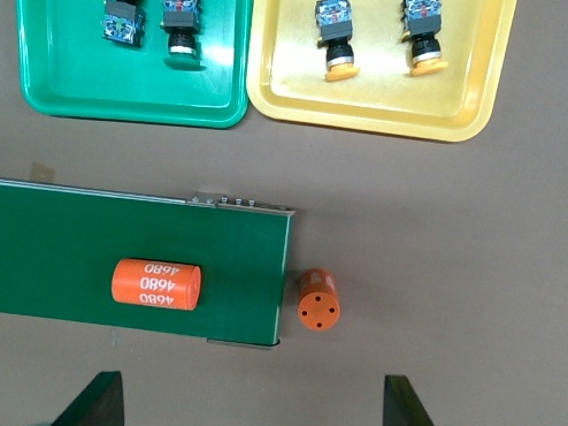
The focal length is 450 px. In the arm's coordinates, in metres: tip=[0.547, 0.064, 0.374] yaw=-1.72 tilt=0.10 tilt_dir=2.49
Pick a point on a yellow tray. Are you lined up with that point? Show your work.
Yellow tray: pixel (376, 101)
Spot straight below the gripper: (286, 221)
Error right in the picture ≈ 0.100 m
Error up in the picture ≈ 0.125 m
Picture right, in the arm's axes = (cos(yaw), sin(yaw)) = (cos(-1.72), sin(-1.72)) = (-0.149, -0.989)
Picture up, in the arm's axes = (-sin(yaw), cos(yaw)) = (0.989, -0.149)
Move = error right · picture right + error up · picture up = 0.100 · (-0.149, -0.989) + 0.125 · (0.989, -0.149) = (0.109, -0.118) m
New position = tip + move = (0.547, 0.064) + (0.109, -0.118) = (0.656, -0.054) m
Distance to move = √(0.109² + (-0.118)²) = 0.161 m
Lined up (within 0.02 m)? 0.161 ≥ 0.02, so no
